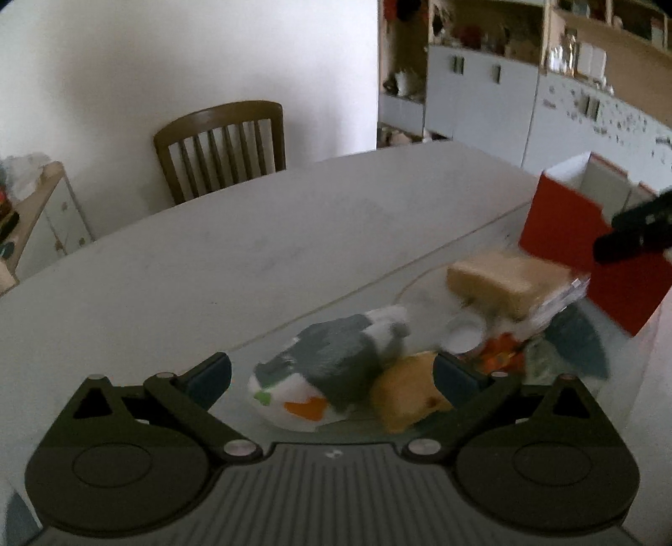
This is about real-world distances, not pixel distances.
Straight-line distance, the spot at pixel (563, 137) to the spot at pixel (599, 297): 1897 mm.
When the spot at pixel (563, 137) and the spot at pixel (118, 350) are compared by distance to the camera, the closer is the spot at pixel (118, 350).
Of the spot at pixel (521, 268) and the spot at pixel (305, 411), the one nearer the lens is the spot at pixel (305, 411).
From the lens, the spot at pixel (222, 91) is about 893 mm away.
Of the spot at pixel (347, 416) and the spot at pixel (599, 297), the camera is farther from the spot at pixel (599, 297).
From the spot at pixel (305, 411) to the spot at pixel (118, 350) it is 212 mm.
